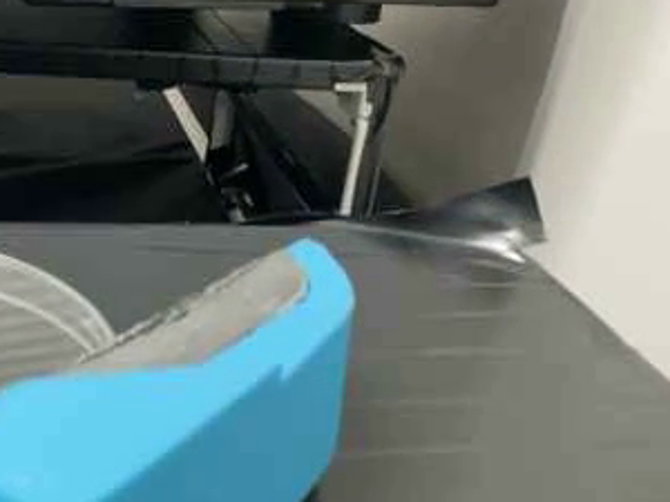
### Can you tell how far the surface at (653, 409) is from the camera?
20.2 cm

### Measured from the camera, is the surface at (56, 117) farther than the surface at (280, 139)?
yes

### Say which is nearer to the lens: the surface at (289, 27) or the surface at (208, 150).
the surface at (289, 27)

